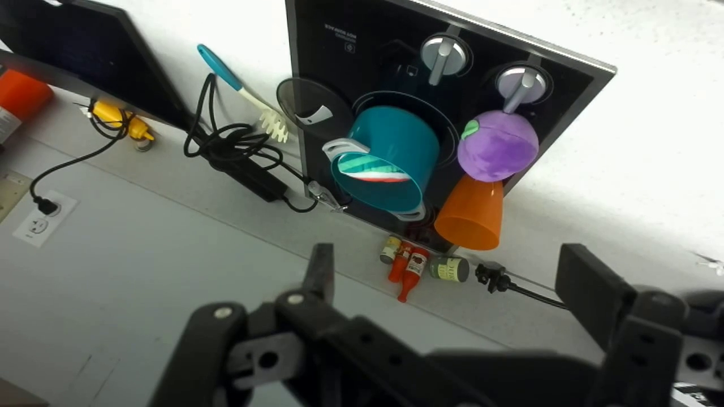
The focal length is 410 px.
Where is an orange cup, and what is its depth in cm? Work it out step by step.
Location: (472, 215)
Endpoints: (441, 206), (502, 218)
Size in pixels = √((502 − 441)² + (218 − 206)²) = 62 px
True size ≈ 7.1 cm
Depth = focal length × true size / size in pixels = 410 × 7.1 / 62 = 47.0 cm
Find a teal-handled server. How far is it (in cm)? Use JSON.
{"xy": [227, 73], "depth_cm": 54.7}
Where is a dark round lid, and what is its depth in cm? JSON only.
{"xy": [311, 98], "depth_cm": 52.2}
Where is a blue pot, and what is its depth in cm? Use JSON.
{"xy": [390, 136], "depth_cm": 43.8}
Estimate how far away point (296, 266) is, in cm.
80.1
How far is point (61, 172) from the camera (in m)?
0.851
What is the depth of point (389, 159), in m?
0.426
